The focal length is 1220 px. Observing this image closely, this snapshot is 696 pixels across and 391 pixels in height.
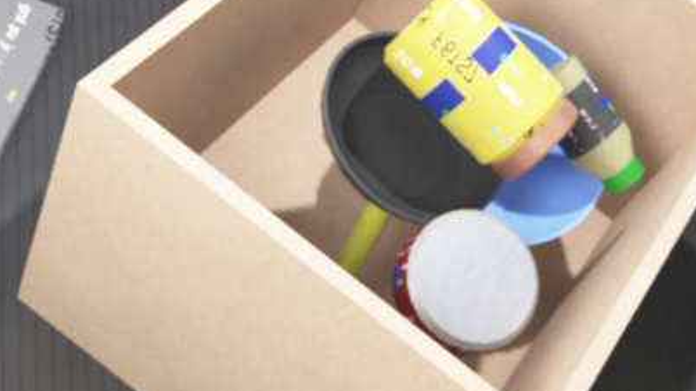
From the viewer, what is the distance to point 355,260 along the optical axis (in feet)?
2.554

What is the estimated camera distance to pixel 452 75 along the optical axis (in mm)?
736

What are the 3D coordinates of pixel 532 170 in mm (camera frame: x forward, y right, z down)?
(908, 139, -19)

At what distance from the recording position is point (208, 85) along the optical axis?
2.599ft

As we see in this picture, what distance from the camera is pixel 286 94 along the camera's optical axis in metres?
0.964

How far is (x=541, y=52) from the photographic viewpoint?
90.1cm

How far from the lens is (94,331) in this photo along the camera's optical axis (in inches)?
30.19

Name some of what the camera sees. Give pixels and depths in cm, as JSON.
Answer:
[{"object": "can", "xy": [466, 282], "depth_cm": 71.0}, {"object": "bowl", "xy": [397, 141], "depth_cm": 79.9}]

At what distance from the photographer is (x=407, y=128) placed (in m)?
0.808

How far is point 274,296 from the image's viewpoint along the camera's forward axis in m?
0.643
